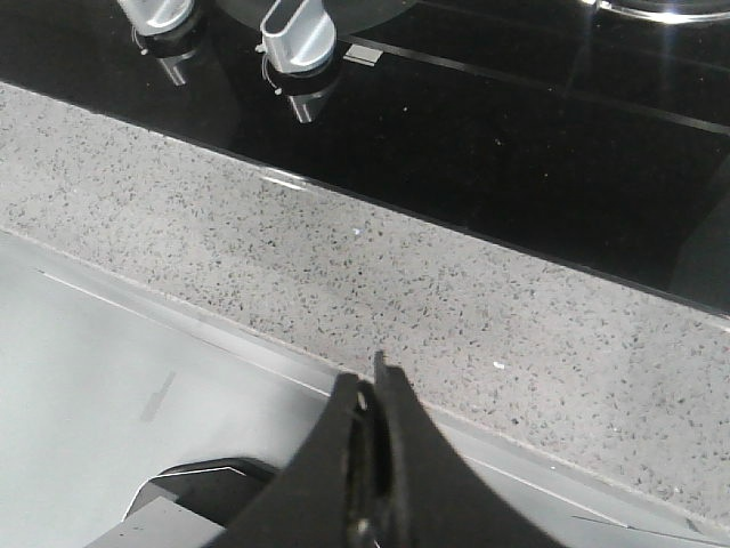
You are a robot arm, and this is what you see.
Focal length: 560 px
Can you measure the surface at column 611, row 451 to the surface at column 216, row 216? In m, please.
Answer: 0.219 m
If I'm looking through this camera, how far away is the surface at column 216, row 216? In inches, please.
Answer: 11.8 in
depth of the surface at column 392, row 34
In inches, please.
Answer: 12.8 in
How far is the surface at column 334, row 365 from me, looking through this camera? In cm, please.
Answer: 26.4 cm
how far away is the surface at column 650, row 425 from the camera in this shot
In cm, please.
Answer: 23.7 cm
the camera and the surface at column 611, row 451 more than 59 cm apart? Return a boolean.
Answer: False
